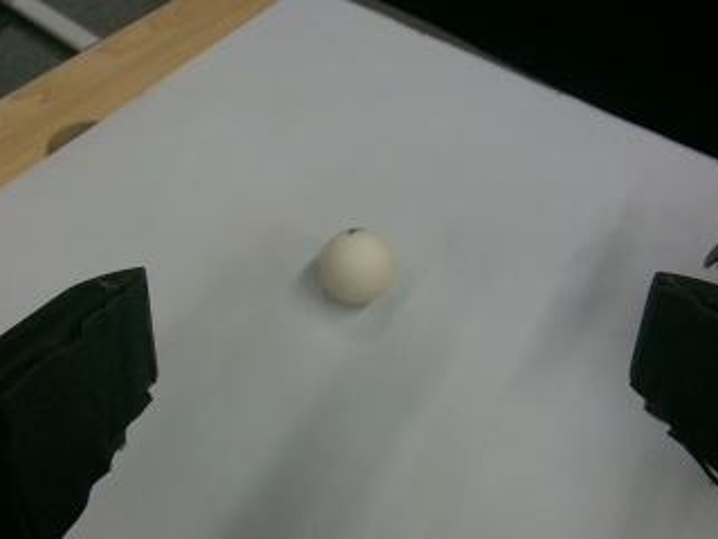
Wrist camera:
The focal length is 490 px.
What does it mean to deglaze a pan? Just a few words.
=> Loosening browned bits with liquid
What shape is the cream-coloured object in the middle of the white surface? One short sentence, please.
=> It is round, like a sphere.
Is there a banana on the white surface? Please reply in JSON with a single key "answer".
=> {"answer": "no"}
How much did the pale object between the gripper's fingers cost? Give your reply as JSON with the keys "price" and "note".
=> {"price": null, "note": "The price can't be told from the photo."}
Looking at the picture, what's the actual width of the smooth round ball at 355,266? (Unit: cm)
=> 4.2
